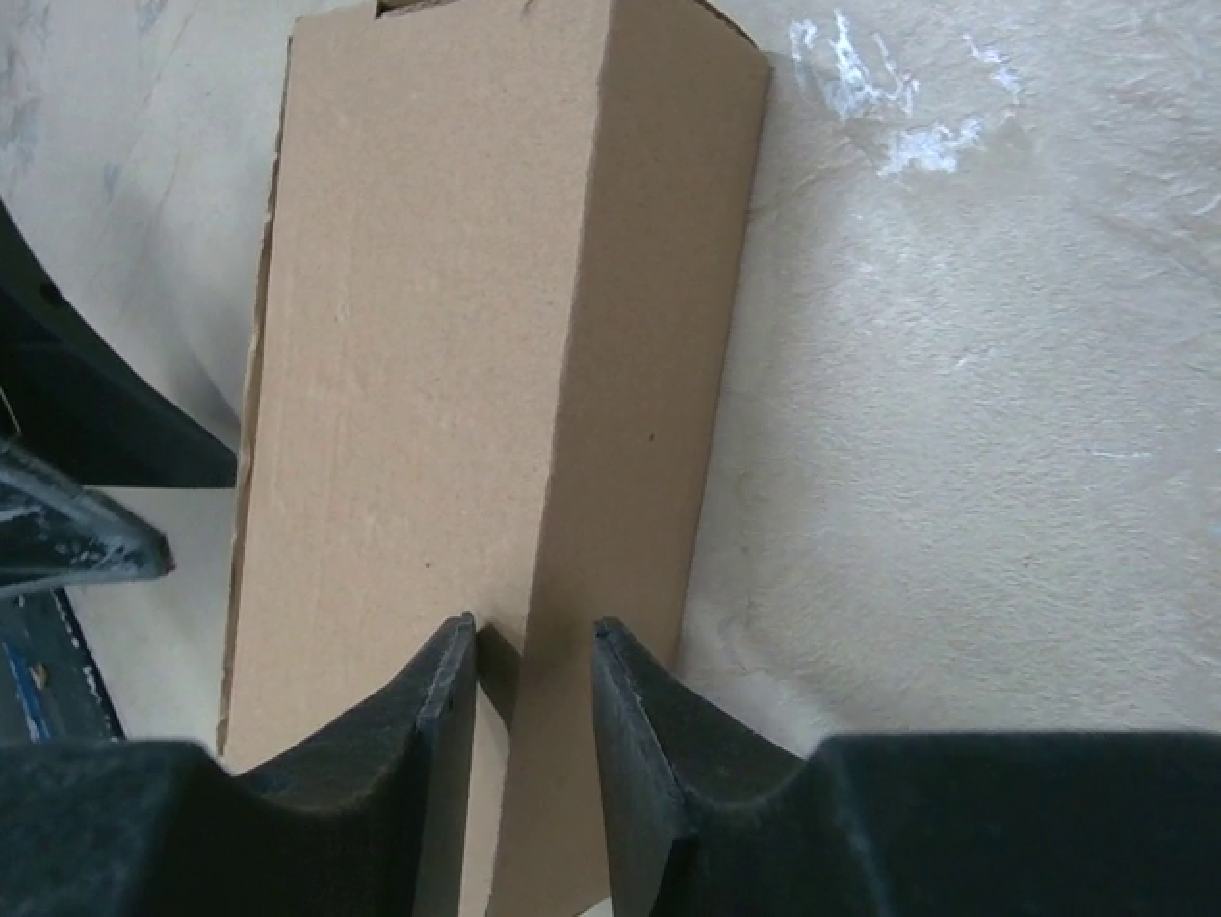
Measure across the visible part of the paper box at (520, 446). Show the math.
Actual size ~ 10.8 cm
Edge pixels: (244, 412), (705, 470)
Size in pixels = sqrt((705 - 244)**2 + (470 - 412)**2) = 465 px
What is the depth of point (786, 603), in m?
0.168
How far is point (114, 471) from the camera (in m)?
0.273
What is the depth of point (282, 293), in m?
0.189
